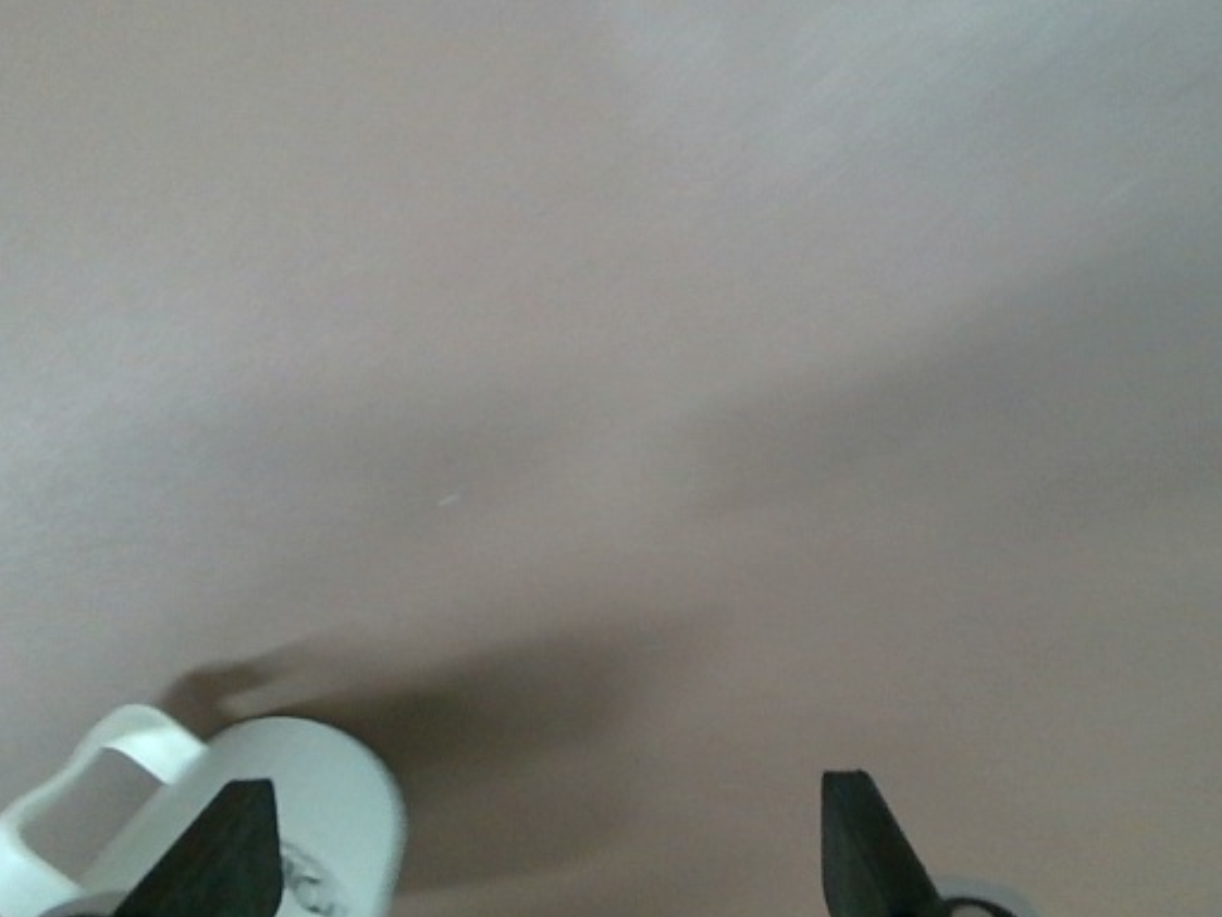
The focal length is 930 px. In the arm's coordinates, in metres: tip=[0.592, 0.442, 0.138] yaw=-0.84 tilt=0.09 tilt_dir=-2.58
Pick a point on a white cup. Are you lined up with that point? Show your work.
White cup: at (337, 796)
Spot straight below the gripper: (586, 546)
Error right in the picture ≈ -0.074 m
Error up in the picture ≈ -0.063 m
Picture right, in the arm's axes = (cos(yaw), sin(yaw)) = (cos(-0.84), sin(-0.84)) = (0.667, -0.745)
Picture up, in the arm's axes = (-sin(yaw), cos(yaw)) = (0.745, 0.667)
Move = error right × picture right + error up × picture up = -0.074 × (0.667, -0.745) + (-0.063) × (0.745, 0.667) = (-0.096, 0.013) m
New position = tip + move = (0.592, 0.442) + (-0.096, 0.013) = (0.496, 0.455) m
Distance to move = √((-0.096)² + 0.013²) = 0.097 m
Lined up (within 0.02 m)? 0.097 ≥ 0.02, so no
